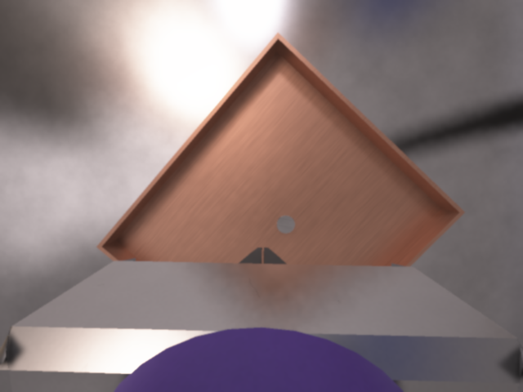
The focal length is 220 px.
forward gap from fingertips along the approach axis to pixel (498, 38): 12.3 centimeters
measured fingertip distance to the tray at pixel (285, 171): 12.7 centimeters
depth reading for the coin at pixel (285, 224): 25.3 centimeters
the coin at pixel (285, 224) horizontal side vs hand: right
